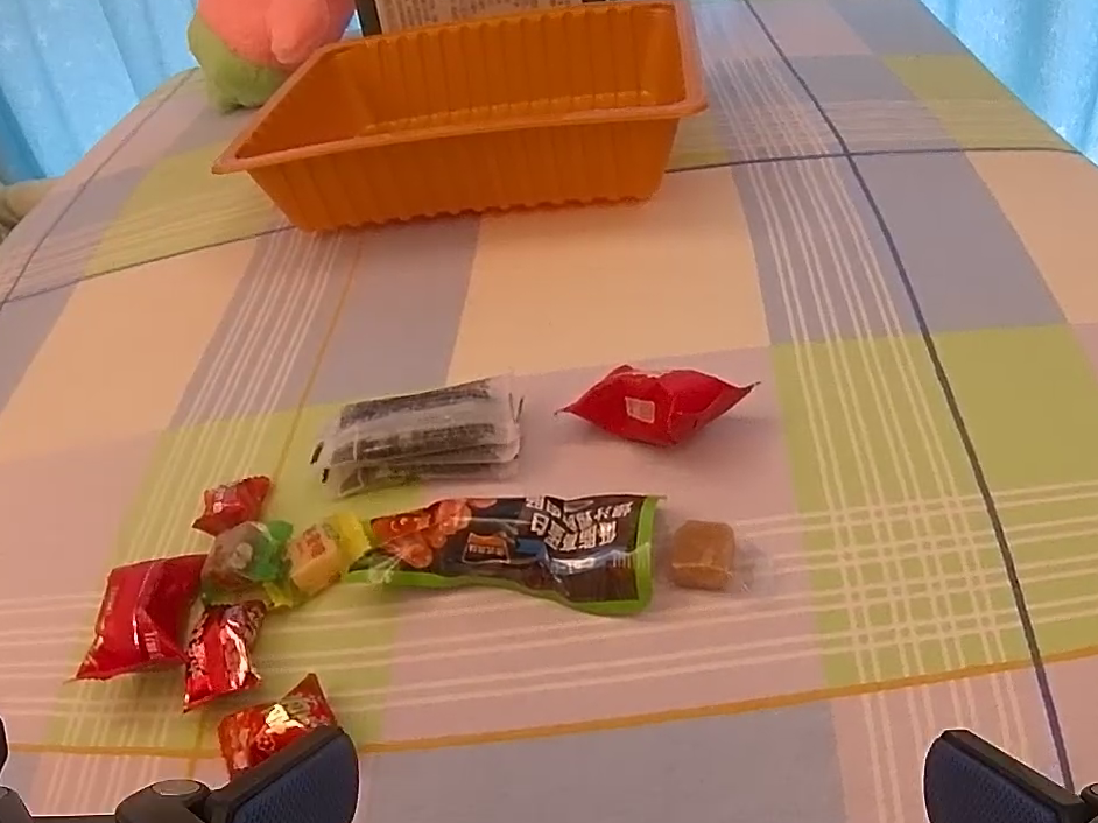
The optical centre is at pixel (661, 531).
**Using a camera-centered coordinate system with x right, y down, z forward, where is the small red packet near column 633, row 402, in cm?**
(-0.5, -4.8, 33.3)

**Where would the pink-and-green plush be in the camera's coordinate system (x right, y down, z forward)? Give x, y, z in cm.**
(-29.7, -42.4, 56.7)

